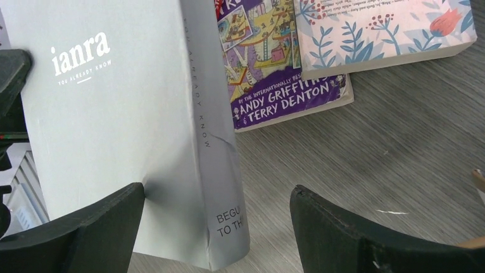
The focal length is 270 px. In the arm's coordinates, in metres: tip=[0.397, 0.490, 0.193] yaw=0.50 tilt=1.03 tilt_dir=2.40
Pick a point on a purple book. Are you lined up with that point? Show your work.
Purple book: at (271, 96)
Going straight down, the gripper lands at: (215, 188)
Gap right in the picture ≈ -0.012 m, after correcting for the viewing angle (in raw pixels, the point is right of the landing spot)
Gap up in the picture ≈ 0.089 m
Picture right, in the arm's axes = (cos(yaw), sin(yaw)) = (cos(0.50), sin(0.50)) = (0.878, 0.479)
Picture up, in the arm's axes = (-sin(yaw), cos(yaw)) = (-0.479, 0.878)
Move = gap right × picture right + gap up × picture up = -0.012 × (0.878, 0.479) + 0.089 × (-0.479, 0.878) = (-0.053, 0.072) m
Goal = tip + move = (0.397, 0.490) + (-0.053, 0.072) = (0.344, 0.562) m
Length of the move = √((-0.053)² + 0.072²) = 0.089 m
Lined up (within 0.02 m)? 0.089 ≥ 0.02, so no
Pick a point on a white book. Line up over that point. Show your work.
White book: at (126, 104)
Going straight down, the gripper lands at: (215, 188)
Gap right in the picture ≈ -0.039 m
Gap up in the picture ≈ 0.046 m
Picture right, in the arm's axes = (cos(yaw), sin(yaw)) = (cos(0.50), sin(0.50)) = (0.878, 0.479)
Picture up, in the arm's axes = (-sin(yaw), cos(yaw)) = (-0.479, 0.878)
Move = gap right × picture right + gap up × picture up = -0.039 × (0.878, 0.479) + 0.046 × (-0.479, 0.878) = (-0.056, 0.022) m
Goal = tip + move = (0.397, 0.490) + (-0.056, 0.022) = (0.341, 0.512) m
Length of the move = √((-0.056)² + 0.022²) = 0.060 m
Lined up to begin with (within 0.02 m)? 0.060 ≥ 0.02, so no
